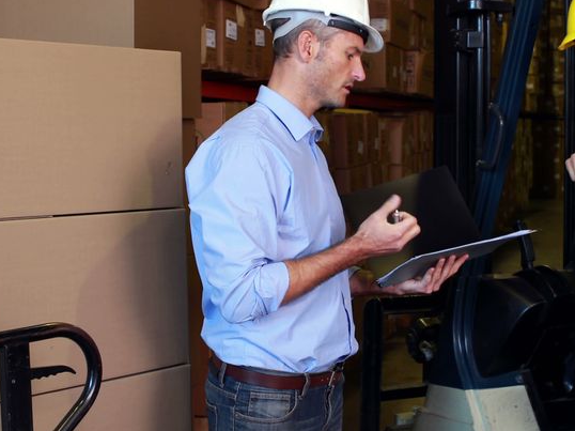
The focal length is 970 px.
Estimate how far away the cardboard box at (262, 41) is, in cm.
459.8
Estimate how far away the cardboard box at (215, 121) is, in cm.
387.3
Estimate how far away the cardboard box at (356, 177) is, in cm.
556.6
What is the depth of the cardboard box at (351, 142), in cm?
564.6
